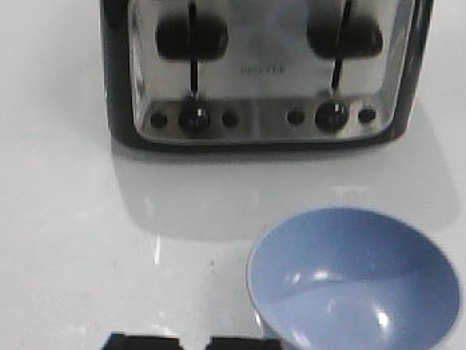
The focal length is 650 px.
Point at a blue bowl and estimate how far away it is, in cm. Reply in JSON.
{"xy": [350, 285], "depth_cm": 47.1}
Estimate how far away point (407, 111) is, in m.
0.549
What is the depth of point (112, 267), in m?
0.495
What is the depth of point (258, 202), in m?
0.542
